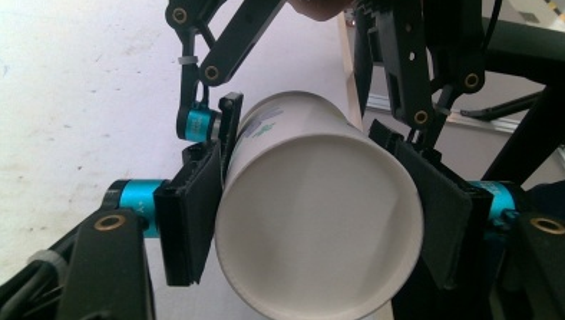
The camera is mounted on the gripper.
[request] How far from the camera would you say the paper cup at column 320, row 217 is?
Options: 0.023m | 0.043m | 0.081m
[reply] 0.081m
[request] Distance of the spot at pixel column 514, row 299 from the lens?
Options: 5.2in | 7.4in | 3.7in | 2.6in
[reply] 2.6in
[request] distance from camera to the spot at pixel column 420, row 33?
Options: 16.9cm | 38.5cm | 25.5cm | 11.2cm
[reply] 11.2cm
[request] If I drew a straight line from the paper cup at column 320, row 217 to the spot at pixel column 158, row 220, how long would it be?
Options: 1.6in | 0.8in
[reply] 1.6in
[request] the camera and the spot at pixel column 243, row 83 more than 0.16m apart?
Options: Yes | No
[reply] Yes
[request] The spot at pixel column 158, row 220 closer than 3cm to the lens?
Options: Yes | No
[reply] No
